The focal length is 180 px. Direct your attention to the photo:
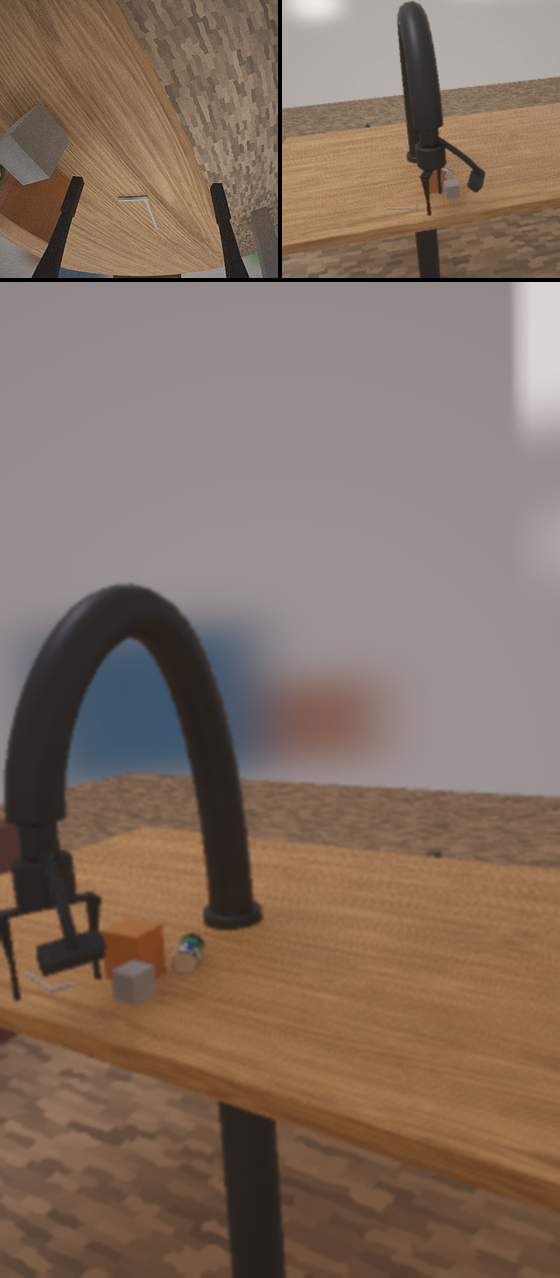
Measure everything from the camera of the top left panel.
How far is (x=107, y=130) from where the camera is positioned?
120mm

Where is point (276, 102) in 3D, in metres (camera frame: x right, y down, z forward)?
(0.779, -0.208, 0.786)

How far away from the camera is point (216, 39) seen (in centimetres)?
65.0

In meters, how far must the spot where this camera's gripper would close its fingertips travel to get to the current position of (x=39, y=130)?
0.079

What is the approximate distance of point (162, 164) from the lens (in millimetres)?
136

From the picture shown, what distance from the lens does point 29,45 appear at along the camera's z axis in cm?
8.4

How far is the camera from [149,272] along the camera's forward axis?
0.463 meters

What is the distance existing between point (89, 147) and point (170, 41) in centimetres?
72.2

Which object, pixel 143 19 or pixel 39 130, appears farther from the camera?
pixel 143 19

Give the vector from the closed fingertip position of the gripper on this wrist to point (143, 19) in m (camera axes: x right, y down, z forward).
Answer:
(0.006, -0.534, 0.522)

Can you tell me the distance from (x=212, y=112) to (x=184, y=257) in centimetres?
75.4

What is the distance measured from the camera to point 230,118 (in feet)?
2.926

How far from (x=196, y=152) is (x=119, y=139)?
1014 millimetres

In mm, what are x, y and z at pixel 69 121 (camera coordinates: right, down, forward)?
(-48, -12, 118)

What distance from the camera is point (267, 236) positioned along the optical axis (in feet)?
4.074

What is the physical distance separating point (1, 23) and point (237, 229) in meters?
2.534

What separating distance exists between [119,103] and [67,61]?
0.041m

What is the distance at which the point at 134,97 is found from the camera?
0.103 m

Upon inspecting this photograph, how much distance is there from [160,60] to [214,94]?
12.62 inches

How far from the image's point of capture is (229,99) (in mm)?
823

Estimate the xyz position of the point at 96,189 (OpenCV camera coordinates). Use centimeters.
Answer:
(-4.1, 4.9, 16.6)

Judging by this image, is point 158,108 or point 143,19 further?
point 143,19
